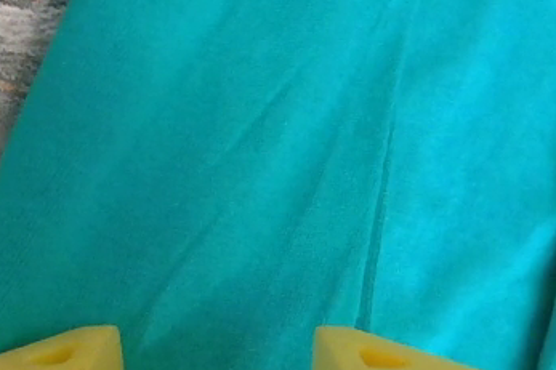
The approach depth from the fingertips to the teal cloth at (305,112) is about 0.04 meters.
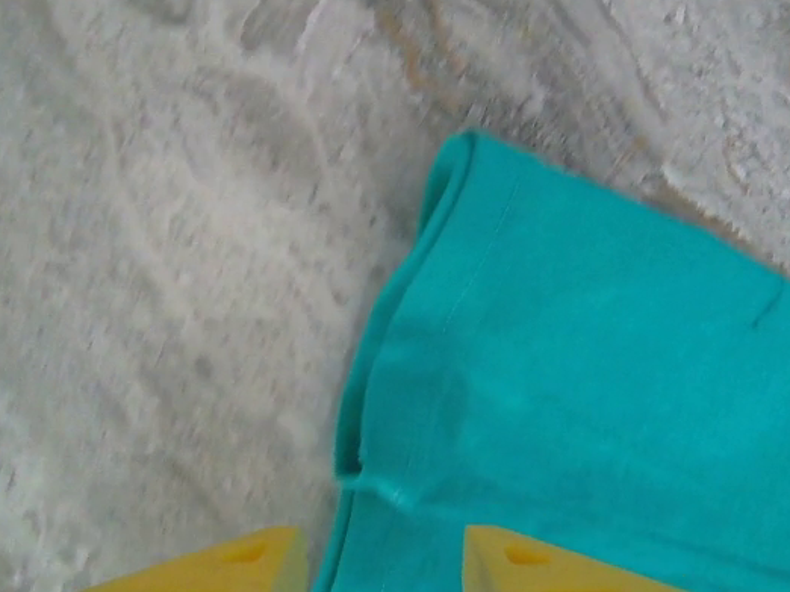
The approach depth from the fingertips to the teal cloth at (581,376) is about 0.05 meters.
